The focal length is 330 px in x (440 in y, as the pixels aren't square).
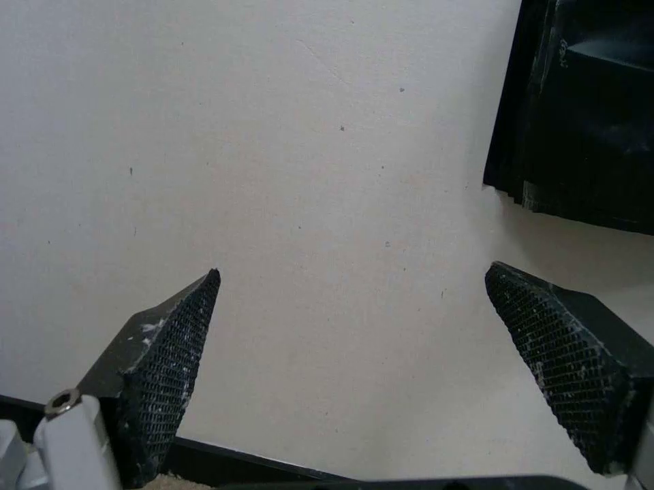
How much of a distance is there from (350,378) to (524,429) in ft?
0.793

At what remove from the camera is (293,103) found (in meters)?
0.385

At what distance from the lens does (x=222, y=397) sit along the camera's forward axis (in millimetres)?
481

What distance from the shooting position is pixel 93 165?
1.401 ft

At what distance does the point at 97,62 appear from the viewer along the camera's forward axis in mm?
399

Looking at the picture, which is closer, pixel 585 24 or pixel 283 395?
pixel 585 24

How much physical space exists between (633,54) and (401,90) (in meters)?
0.202

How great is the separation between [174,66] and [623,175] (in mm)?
473

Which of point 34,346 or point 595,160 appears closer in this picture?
point 595,160

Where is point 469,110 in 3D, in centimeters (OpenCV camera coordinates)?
(16.0, -11.8, 36.6)

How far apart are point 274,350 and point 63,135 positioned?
34.6 centimetres

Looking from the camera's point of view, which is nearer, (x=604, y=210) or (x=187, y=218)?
(x=604, y=210)

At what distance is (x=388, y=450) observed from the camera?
1.552 ft

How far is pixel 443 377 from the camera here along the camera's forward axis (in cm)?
44.0

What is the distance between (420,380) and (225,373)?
271mm

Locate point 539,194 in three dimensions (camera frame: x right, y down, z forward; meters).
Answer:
(0.223, -0.045, 0.342)

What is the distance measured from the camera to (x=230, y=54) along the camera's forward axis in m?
0.381

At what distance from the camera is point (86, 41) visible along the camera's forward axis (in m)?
0.396

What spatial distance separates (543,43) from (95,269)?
0.579 metres

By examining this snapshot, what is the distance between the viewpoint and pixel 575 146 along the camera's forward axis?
12.37 inches

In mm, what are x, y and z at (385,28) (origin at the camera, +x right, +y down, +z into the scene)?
(66, -182, 358)
